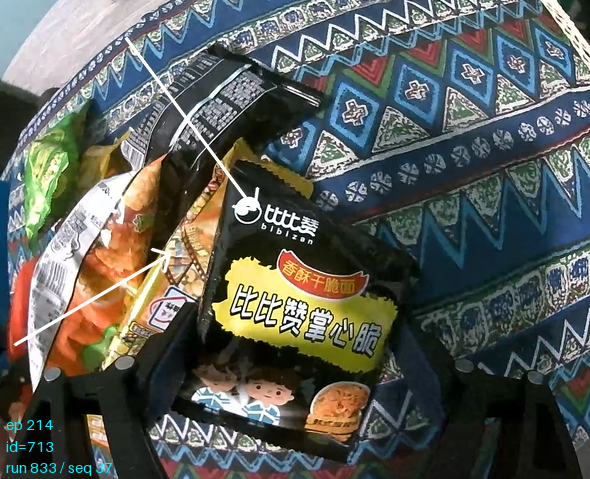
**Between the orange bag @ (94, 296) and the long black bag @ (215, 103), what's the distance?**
0.107 m

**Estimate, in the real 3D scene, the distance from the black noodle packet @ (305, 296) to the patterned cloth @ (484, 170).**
0.102 m

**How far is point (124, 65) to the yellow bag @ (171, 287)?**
0.202 m

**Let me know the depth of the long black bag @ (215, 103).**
0.116 m

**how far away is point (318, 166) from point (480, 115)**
0.090 m

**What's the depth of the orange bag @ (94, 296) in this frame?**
0.102 m

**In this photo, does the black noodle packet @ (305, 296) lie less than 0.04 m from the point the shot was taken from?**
No

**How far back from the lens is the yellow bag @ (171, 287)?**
0.106 m

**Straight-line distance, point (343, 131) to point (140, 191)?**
0.100 m

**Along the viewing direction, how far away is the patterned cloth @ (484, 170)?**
0.106 m

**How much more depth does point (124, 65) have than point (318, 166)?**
0.033 m

